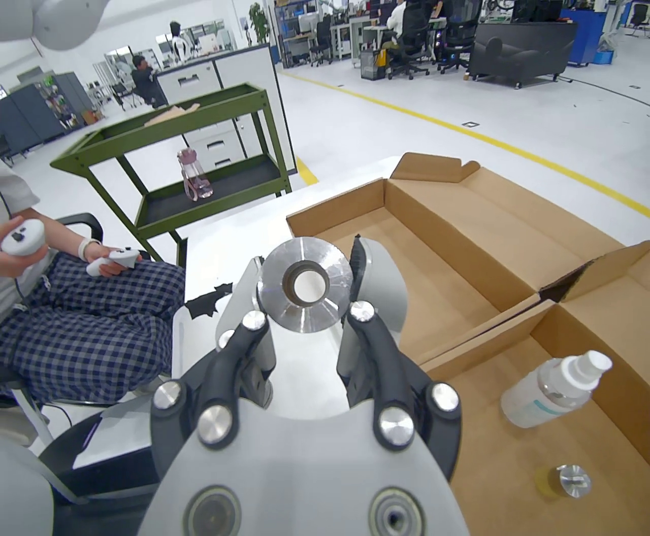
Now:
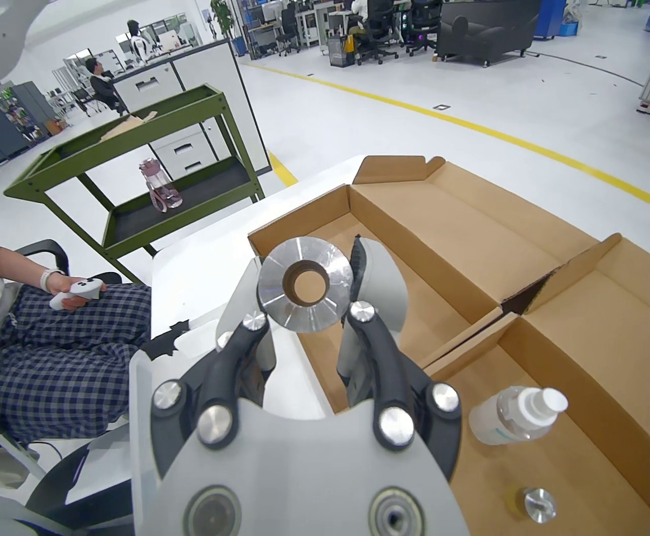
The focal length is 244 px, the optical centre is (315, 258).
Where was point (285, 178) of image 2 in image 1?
[308, 179]
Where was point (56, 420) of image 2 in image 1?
[78, 380]
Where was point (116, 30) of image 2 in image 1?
[156, 31]
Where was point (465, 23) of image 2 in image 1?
[500, 44]
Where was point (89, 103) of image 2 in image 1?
[125, 98]
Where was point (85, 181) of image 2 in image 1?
[124, 164]
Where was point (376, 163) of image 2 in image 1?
[414, 160]
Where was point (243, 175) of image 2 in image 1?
[273, 171]
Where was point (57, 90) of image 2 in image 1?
[95, 83]
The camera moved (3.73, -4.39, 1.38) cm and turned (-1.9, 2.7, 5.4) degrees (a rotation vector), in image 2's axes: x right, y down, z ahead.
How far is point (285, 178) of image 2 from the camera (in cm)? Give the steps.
Same point in image 1: (308, 179)
Lens distortion: small
Without the rotation = (308, 179) rotated by (1.9, -2.7, -5.4) degrees = (288, 171)
Shift in y = 171 − 178 = -7 px, too small to triangulate
Estimated depth ≈ 189.4 cm
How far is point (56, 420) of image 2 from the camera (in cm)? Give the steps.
Same point in image 1: (78, 380)
Lens distortion: too large to triangulate
Estimated depth ≈ 44.1 cm
